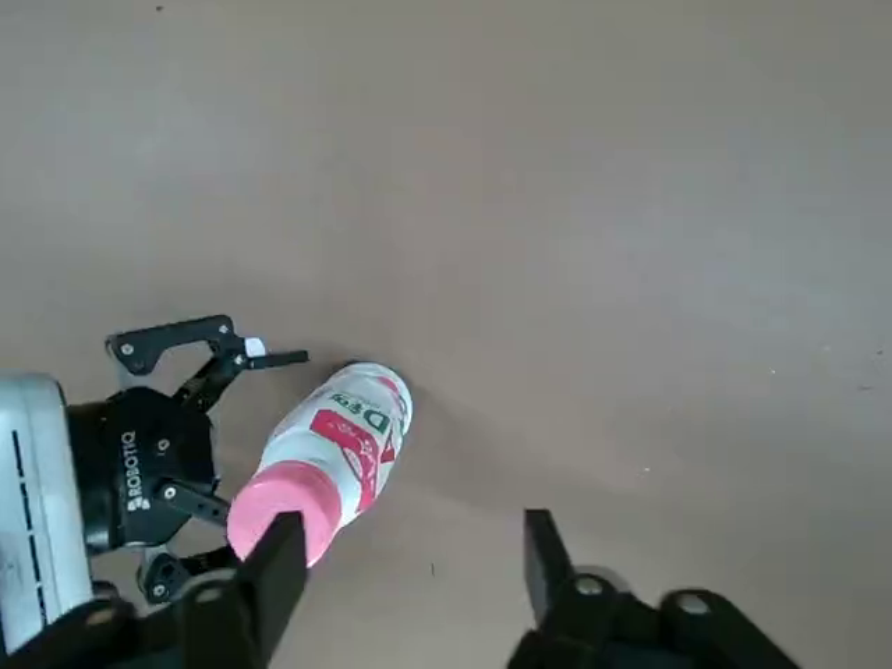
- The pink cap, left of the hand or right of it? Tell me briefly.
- My answer: left.
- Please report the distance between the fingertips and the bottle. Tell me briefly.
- 7.8 centimetres.
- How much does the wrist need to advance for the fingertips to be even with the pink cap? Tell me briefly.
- About 4.0 centimetres.
